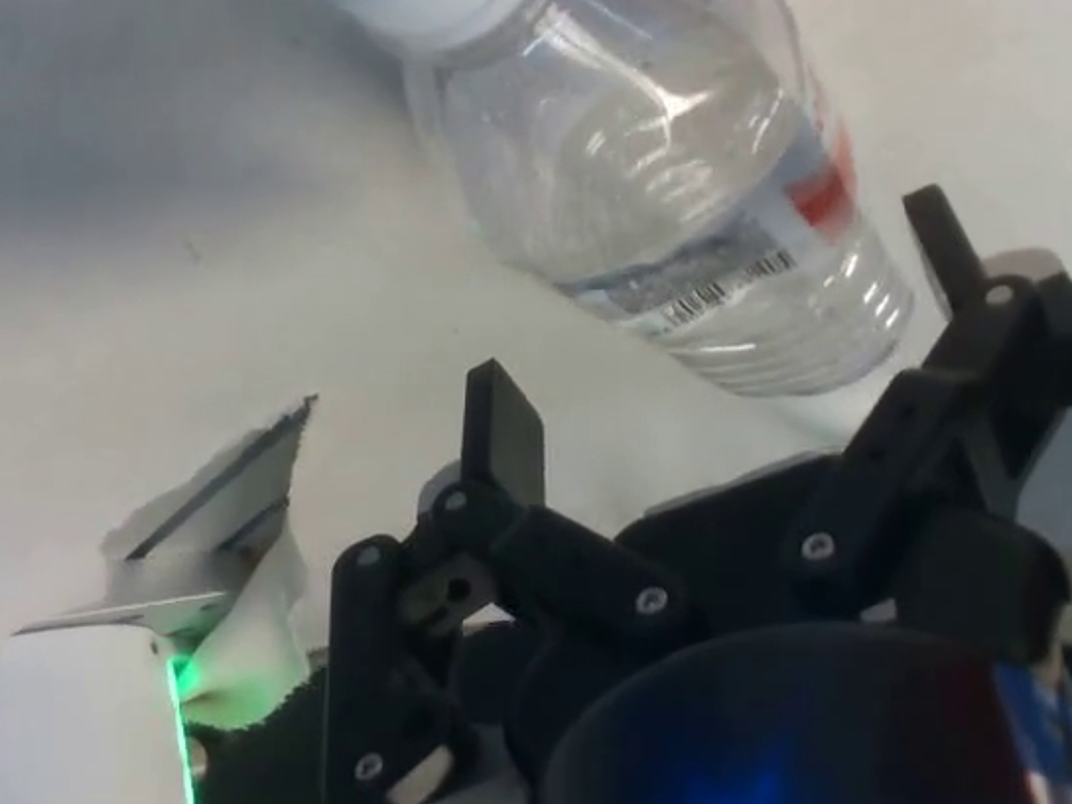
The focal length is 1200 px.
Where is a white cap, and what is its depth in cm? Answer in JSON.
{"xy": [428, 14], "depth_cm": 15.2}
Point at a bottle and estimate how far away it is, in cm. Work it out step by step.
Position in the image: (639, 133)
Edges: (487, 241), (799, 48)
Size in pixels = √((799 − 487)² + (241 − 48)²) = 367 px
Physical size ≈ 6.0 cm
Distance from the camera = focal length × physical size ÷ size in pixels = 1200 × 6.0 ÷ 367 = 19.6 cm
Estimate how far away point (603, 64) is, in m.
0.173
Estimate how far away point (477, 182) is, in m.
0.193
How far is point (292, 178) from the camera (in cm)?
26.0
